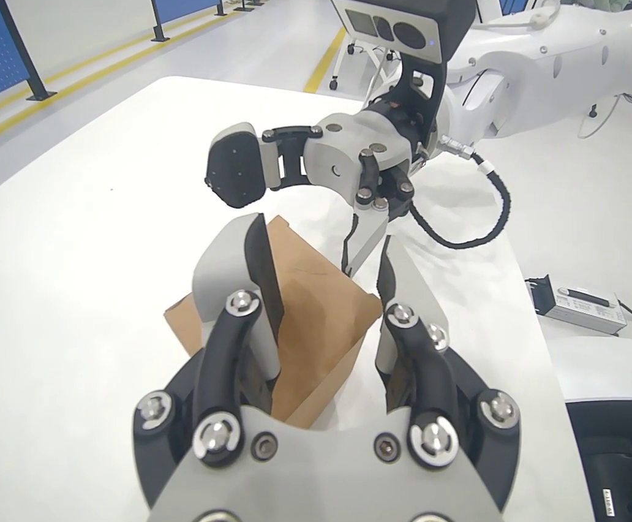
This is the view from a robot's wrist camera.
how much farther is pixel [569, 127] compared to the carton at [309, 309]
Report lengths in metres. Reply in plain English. Roughly 1.88 m.
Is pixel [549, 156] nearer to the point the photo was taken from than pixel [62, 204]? No
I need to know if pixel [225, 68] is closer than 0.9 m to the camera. No
